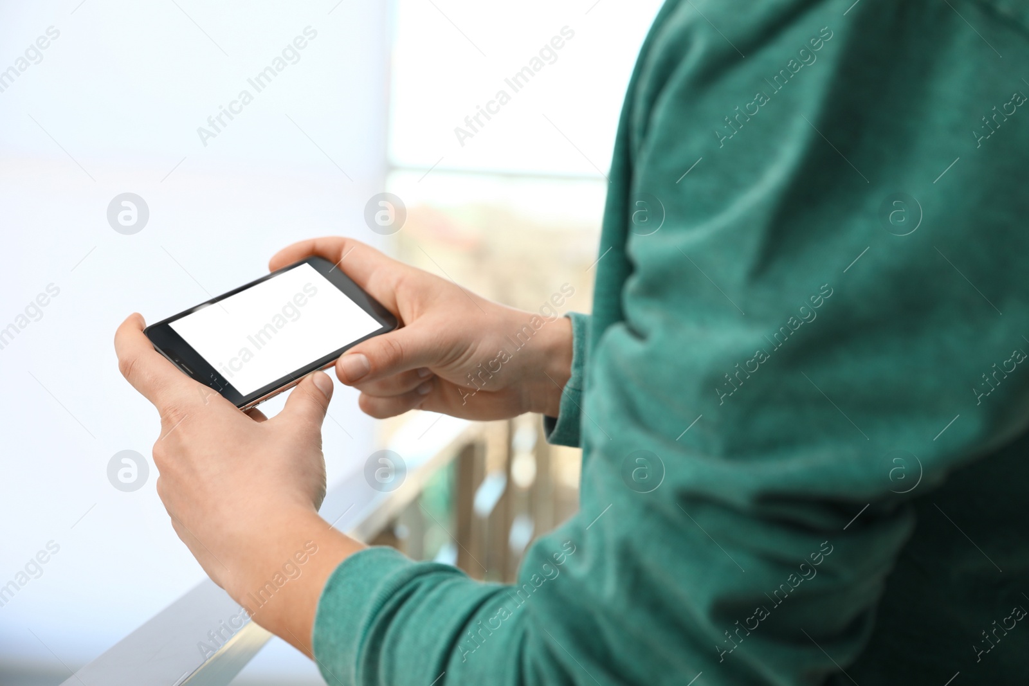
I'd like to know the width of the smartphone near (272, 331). 2.4in
